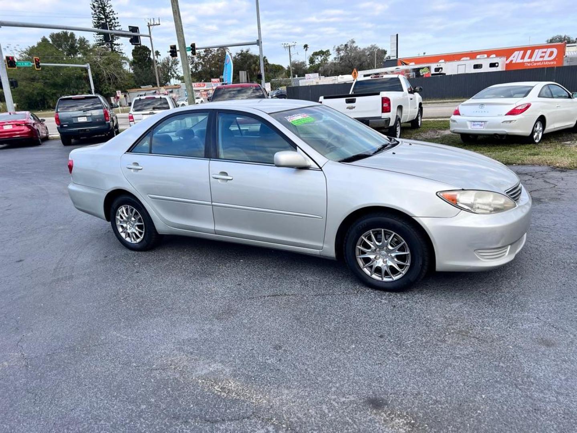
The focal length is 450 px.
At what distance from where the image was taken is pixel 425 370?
9.18ft

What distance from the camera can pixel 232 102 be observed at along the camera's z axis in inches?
188

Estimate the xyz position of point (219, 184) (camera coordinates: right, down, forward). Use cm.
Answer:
(-66, -31, 431)

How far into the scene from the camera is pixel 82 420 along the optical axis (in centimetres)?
256

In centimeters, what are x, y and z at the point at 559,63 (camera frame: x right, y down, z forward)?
(2204, -1243, 3653)

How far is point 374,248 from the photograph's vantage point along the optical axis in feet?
12.4

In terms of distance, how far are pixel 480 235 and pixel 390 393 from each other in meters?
1.45

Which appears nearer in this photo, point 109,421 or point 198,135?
point 109,421

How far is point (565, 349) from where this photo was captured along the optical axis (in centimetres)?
288

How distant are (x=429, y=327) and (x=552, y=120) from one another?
9281 mm

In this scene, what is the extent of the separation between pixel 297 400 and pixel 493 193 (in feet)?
7.25

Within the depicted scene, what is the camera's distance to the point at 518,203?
12.2 ft

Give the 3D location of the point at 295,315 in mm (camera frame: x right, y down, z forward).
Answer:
(52, 786, 3561)

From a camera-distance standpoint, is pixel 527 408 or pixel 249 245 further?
pixel 249 245

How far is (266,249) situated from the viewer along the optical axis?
5.00m

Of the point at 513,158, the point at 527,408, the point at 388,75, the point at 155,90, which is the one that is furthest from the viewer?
the point at 155,90

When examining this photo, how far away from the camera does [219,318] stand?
3604 millimetres

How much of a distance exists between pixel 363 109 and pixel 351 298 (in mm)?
8636

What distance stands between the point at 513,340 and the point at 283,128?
250 cm

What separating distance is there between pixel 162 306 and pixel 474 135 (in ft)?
29.1

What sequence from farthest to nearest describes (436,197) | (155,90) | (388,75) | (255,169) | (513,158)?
(155,90)
(388,75)
(513,158)
(255,169)
(436,197)

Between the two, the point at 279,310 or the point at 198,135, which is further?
the point at 198,135

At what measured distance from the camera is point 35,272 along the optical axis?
15.8 feet
